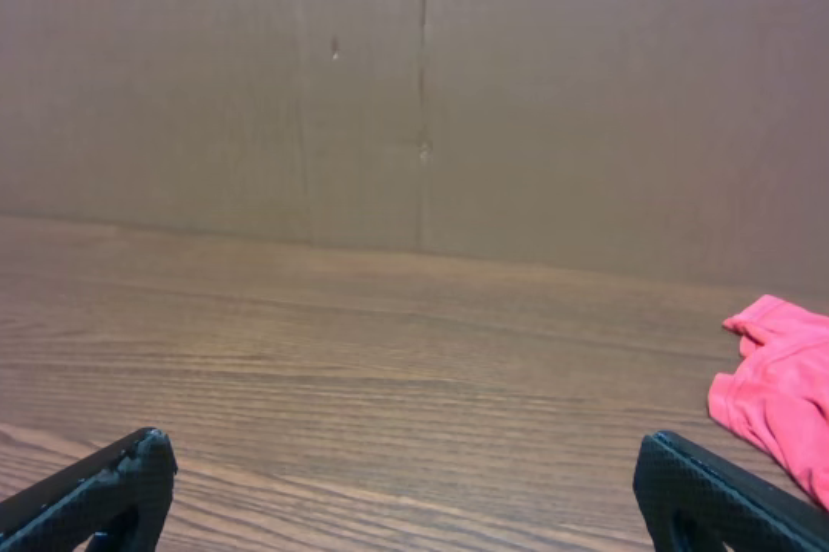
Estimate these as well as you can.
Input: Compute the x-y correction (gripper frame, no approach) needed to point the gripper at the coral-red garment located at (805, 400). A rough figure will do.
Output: The gripper should go 12 inches to the right and 7 inches down.
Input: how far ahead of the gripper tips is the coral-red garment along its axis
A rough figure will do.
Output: Looks like 9 inches.
